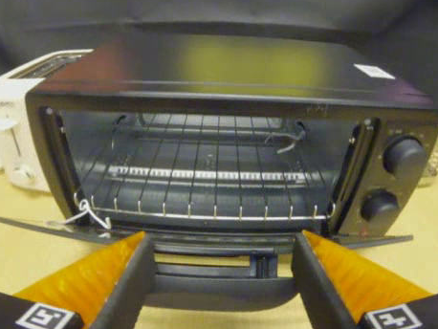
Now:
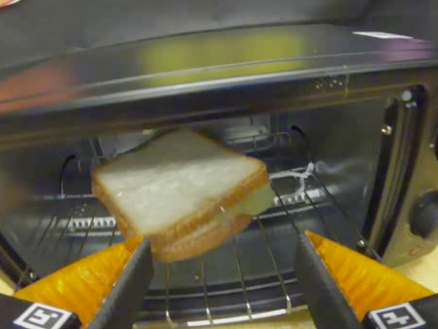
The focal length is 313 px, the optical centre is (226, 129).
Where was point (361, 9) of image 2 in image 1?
[384, 27]
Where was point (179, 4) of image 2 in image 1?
out of view
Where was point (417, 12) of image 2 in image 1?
[437, 38]
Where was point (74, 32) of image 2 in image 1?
[126, 7]
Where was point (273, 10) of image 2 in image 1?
[306, 16]
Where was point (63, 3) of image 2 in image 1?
out of view
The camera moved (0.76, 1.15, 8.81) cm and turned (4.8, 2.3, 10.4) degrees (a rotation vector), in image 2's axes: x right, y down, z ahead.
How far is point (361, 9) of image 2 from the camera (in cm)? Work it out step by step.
Match in image 1: (384, 27)
Lens distortion: too large to triangulate
Estimated depth ≈ 57.8 cm
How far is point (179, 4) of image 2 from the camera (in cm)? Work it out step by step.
Match in image 1: out of view, so can't triangulate
Estimated depth ≈ 55.2 cm
